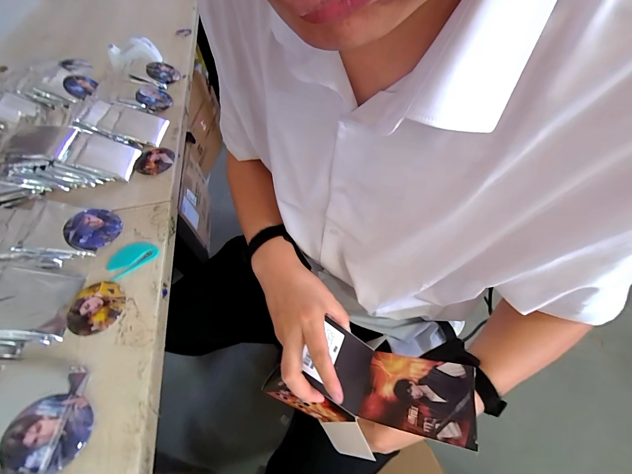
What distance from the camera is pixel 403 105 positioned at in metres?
0.174

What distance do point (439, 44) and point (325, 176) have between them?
6.62 inches

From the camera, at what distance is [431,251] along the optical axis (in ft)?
0.921

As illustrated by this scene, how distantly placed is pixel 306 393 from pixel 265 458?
77.8 cm

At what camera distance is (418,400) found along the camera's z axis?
320 mm

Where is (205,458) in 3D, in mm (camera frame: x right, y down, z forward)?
(-340, 681, 869)

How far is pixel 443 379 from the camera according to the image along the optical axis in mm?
330

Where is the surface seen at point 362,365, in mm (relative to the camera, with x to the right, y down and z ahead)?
(59, 165, 364)

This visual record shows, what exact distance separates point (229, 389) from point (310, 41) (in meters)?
1.104

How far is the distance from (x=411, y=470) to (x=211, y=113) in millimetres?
1732

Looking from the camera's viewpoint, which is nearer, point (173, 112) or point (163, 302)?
point (163, 302)

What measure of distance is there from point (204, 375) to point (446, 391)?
865 millimetres

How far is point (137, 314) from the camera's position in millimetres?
380

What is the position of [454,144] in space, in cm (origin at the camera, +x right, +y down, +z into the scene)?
(10.2, -6.8, 20.7)

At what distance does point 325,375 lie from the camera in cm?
29.7

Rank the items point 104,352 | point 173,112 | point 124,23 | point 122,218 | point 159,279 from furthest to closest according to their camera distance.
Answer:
point 124,23 > point 173,112 > point 122,218 > point 159,279 > point 104,352

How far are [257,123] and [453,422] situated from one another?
40.9 cm

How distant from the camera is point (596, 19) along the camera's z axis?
13.8 centimetres

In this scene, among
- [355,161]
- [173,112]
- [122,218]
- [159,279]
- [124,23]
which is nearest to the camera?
[355,161]

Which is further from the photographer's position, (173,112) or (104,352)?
(173,112)

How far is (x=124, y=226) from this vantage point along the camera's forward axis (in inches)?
17.99

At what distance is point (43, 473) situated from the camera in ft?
0.926
